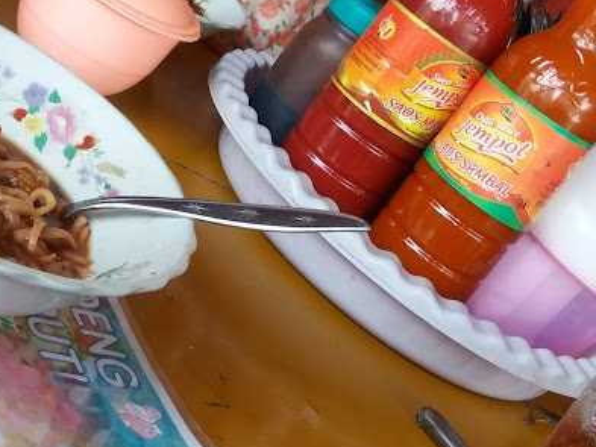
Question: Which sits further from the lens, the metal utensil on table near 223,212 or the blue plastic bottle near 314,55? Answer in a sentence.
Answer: That's the blue plastic bottle.

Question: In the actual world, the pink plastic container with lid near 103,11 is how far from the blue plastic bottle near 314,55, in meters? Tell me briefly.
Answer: 0.134 metres

